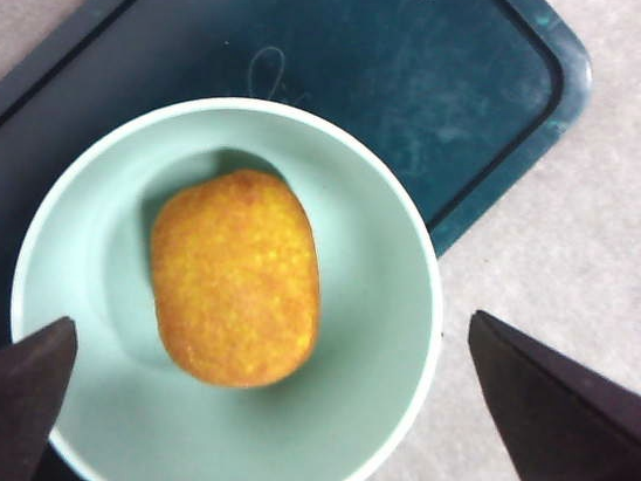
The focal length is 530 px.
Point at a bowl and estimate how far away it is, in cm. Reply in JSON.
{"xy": [138, 419], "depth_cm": 17.7}
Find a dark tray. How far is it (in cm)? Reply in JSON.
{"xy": [398, 29], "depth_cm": 21.3}
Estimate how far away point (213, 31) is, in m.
0.209
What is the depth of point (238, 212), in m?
0.166
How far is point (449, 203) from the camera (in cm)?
21.5
